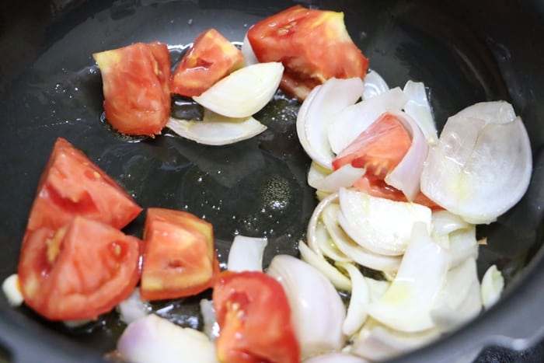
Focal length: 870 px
From the image, the width of the tomato wedge at (78, 269) is estimated at 44 mm.
The width across the translucent onion piece at (479, 163) works out to 40 mm.
The translucent onion piece at (479, 163) and the tomato wedge at (78, 269) are 163 mm apart.
Along the camera's viewing axis, the translucent onion piece at (479, 163) is 355 mm out.
The depth of the tomato wedge at (78, 269) is 311 mm.
